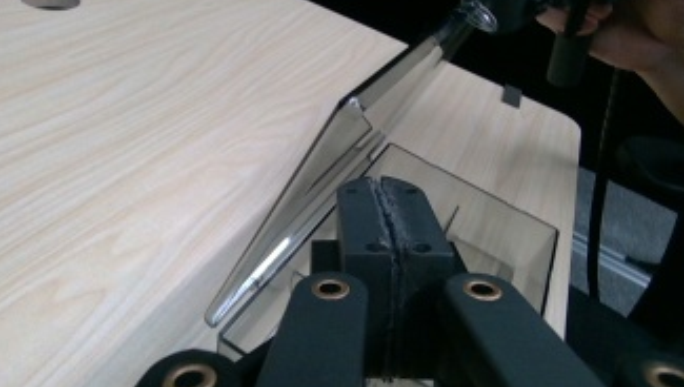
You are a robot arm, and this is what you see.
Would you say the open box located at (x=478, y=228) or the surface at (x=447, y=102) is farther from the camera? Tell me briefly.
the surface at (x=447, y=102)
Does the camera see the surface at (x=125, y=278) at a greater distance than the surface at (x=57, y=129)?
No.
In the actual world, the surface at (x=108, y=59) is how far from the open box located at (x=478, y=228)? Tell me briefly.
approx 329 millimetres
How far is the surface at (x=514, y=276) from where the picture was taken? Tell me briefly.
About 312 millimetres from the camera.
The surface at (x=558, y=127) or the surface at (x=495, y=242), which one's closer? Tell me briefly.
The surface at (x=495, y=242) is in front.
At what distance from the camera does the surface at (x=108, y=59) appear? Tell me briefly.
The surface at (x=108, y=59) sits about 381 millimetres away.
